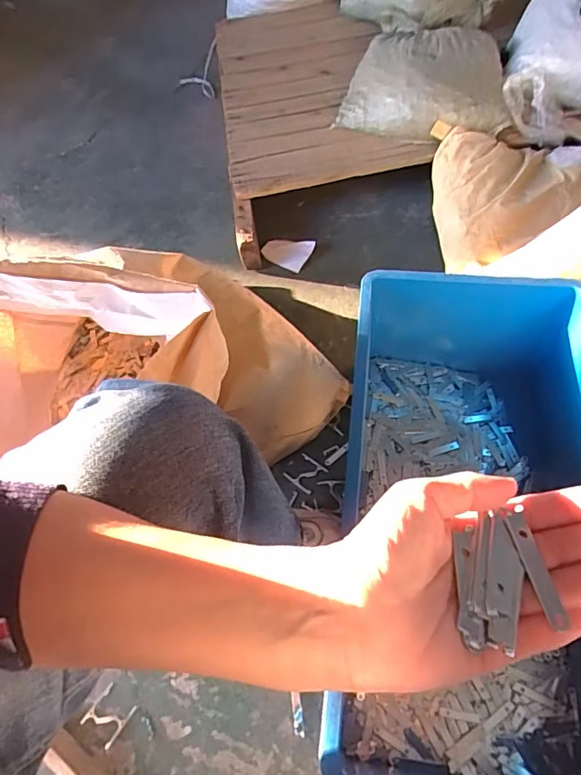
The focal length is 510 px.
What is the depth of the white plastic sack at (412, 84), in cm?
112.7
